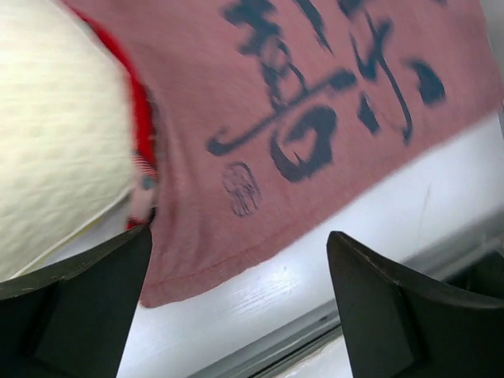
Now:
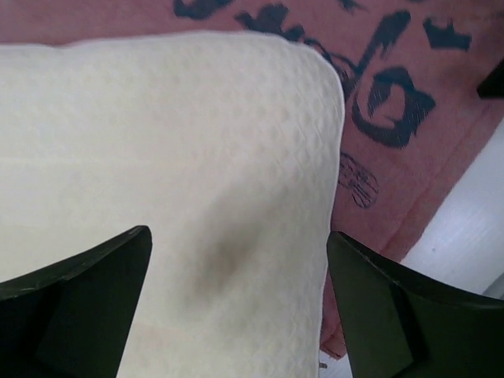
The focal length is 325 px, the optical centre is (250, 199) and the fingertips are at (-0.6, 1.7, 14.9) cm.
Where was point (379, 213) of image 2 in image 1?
[249, 224]
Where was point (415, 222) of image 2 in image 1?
[275, 243]
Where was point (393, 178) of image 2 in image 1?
[273, 202]
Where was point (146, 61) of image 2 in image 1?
out of view
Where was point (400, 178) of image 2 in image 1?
[279, 205]
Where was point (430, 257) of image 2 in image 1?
[281, 273]
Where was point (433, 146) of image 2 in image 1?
[314, 192]
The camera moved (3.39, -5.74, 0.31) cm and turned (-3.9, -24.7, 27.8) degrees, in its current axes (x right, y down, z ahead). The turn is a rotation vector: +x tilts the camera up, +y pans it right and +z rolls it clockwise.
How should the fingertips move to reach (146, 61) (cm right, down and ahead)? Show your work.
Same point in image 1: out of view, so can't triangulate
Depth by eye ≈ 26.0 cm
Right of the camera = (x − centre x) × depth / focal length = (146 − 250) × 26.0 / 325 = -8.3 cm
Down from the camera = (y − centre y) × depth / focal length = (61 − 199) × 26.0 / 325 = -11.0 cm
Offset = (right, down, depth) − fingertips = (-8.3, -11.0, 26.0) − (-0.6, 1.7, 14.9) = (-7.7, -12.7, 11.1) cm
Between the fingers? no
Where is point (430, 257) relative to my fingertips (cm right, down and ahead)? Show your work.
Same point in image 1: (281, 273)
Lens distortion: small
With the camera's turn undone = (281, 273) rotated by (3.9, 24.7, -27.8) degrees = (464, 197)
Disparity in y = 197 − 257 = -60 px
Pixels from centre = 197 − 199 = -2 px
Depth = (focal length × move down − pixels from centre × move ahead) / disparity = (325 × (-5.74) − (-2) × 0.31) / (-60) = (-1865.5 − (-0.62)) / (-60) = -1864.88 / (-60) = 31.1 cm
Right of the camera ≈ 17.4 cm
Down from the camera ≈ 5.7 cm
Offset = (right, down, depth) − fingertips = (17.4, 5.7, 31.1) − (-0.6, 1.7, 14.9) = (18.0, 4.0, 16.2) cm
Between the fingers? no
